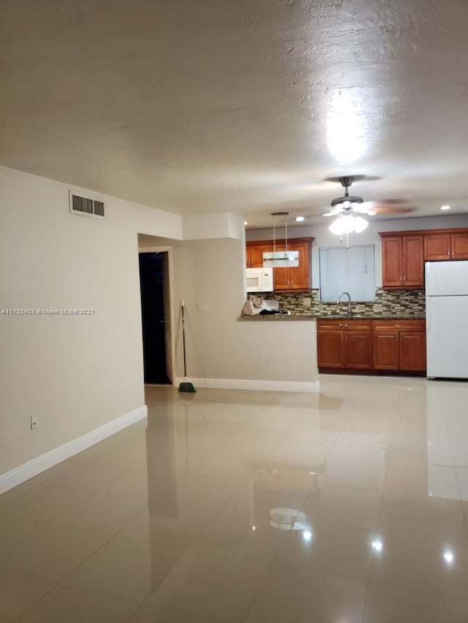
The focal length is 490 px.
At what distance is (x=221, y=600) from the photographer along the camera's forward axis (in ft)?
7.19

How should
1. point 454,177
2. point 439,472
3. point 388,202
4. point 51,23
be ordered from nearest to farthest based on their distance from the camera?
point 51,23 → point 439,472 → point 454,177 → point 388,202

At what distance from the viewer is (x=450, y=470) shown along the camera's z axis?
3643 millimetres

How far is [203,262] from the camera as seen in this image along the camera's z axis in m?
6.76

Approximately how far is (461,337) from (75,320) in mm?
5126

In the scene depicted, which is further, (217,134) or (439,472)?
(439,472)

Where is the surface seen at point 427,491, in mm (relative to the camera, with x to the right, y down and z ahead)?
(1303, 1217, 3289)

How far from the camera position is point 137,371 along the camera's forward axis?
523cm

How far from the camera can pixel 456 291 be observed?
670 centimetres

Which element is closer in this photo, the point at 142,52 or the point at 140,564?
the point at 142,52

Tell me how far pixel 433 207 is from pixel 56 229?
473 centimetres

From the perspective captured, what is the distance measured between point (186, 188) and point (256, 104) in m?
2.10

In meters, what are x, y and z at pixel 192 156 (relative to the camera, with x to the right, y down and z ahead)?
(-0.29, -1.09, 3.42)

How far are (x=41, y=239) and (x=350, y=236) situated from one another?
529cm

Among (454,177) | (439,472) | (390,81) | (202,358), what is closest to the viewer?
(390,81)

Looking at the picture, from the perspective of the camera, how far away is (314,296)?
824 centimetres

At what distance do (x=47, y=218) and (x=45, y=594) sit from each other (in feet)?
8.98

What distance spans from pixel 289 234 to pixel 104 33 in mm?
6608

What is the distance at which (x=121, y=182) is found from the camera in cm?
420

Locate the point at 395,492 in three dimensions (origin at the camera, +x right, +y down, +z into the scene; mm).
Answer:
(1085, 1220, 3283)

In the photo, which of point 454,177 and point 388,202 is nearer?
point 454,177

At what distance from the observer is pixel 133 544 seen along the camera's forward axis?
2.71m

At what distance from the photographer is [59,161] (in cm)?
343
